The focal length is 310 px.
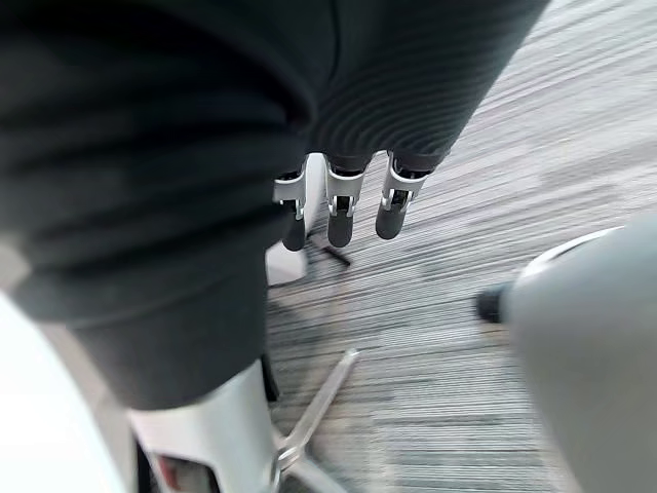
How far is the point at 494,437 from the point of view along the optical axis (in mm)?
512

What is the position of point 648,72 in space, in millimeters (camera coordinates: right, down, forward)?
(532, -301, 481)

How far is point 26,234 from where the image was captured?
4.6cm

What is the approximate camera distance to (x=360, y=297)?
0.651 m

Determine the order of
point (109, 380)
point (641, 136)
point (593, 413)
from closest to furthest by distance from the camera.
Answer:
point (109, 380)
point (593, 413)
point (641, 136)

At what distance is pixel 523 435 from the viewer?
1.622 feet

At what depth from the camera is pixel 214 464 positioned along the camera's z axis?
0.069 metres

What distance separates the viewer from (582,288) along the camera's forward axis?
161mm

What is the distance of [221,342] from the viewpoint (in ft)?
0.199

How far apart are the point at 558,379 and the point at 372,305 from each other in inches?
18.64

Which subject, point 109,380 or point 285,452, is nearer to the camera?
point 109,380

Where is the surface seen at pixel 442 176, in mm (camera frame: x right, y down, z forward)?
(242, -162, 608)

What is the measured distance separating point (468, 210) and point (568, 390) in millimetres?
469

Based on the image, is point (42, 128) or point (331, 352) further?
point (331, 352)

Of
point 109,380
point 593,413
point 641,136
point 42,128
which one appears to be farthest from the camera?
point 641,136

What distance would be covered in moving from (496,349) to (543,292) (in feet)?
1.346

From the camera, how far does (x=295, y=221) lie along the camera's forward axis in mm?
141

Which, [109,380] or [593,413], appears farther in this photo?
[593,413]

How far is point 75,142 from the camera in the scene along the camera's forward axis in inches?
1.62

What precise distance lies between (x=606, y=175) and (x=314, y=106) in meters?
0.639

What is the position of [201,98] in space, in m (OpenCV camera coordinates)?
(-0.017, -0.023, 0.044)

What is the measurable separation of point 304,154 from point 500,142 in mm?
634

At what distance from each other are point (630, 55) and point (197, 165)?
0.769 meters
